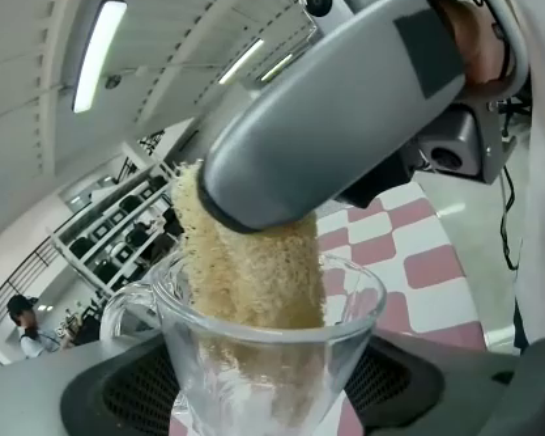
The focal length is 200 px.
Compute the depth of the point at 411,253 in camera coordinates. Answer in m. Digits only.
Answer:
0.29
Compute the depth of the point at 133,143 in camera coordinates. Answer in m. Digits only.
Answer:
3.02
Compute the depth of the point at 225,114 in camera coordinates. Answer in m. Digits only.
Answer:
4.97
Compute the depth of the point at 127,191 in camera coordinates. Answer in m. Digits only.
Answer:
2.67
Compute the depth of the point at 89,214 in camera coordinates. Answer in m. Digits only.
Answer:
1.92
